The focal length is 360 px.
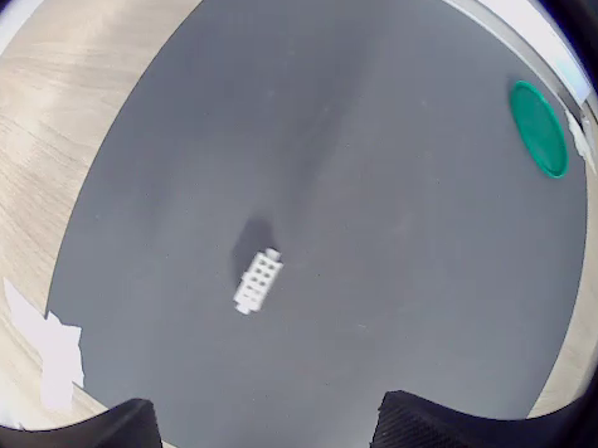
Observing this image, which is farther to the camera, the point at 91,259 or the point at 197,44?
the point at 197,44

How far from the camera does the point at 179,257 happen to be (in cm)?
16.9

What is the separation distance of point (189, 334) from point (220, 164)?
8.7 cm

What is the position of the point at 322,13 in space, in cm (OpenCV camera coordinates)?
(1.9, -14.2, 19.4)

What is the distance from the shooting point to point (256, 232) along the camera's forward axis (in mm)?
173

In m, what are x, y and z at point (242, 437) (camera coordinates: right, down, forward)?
(-0.029, 0.118, 0.159)

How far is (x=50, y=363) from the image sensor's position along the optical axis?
0.153m

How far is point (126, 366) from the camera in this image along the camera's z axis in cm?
15.9

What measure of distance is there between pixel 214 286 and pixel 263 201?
47 mm

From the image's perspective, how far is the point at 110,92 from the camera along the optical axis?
0.177 m

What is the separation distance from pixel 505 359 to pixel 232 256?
192 mm

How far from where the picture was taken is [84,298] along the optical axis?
0.161 metres

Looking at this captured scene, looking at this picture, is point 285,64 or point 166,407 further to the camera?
point 285,64

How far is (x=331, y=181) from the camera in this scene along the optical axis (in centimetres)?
17.9

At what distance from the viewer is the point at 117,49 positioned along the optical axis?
0.597 feet

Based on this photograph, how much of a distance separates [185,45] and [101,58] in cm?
6.7

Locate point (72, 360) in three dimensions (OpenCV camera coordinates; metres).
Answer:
(-0.137, 0.084, 0.156)

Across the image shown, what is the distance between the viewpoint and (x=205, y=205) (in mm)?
173

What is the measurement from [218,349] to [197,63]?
0.160 m

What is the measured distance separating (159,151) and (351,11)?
15.8 centimetres
